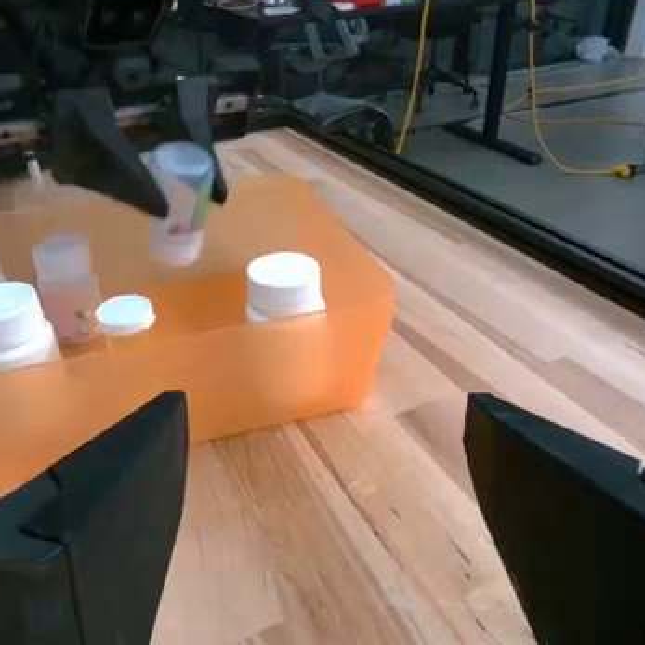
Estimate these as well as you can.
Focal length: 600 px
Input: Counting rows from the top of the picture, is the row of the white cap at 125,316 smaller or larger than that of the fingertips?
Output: The row number is smaller for the white cap at 125,316.
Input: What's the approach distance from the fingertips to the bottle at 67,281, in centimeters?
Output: Looks like 23.6cm.
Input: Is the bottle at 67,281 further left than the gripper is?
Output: yep
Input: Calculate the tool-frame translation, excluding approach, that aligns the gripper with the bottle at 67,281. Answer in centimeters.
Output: You'd move 13.3cm to the left and 5.0cm down.
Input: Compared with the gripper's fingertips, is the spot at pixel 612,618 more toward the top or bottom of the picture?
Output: The spot at pixel 612,618 is closer to the bottom edge than the gripper's fingertips.
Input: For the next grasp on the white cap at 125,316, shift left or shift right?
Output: That's left.
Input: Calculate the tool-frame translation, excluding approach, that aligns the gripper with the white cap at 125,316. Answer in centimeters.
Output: Shift 8.1cm to the left and 4.3cm down.
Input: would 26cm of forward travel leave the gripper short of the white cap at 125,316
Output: nope
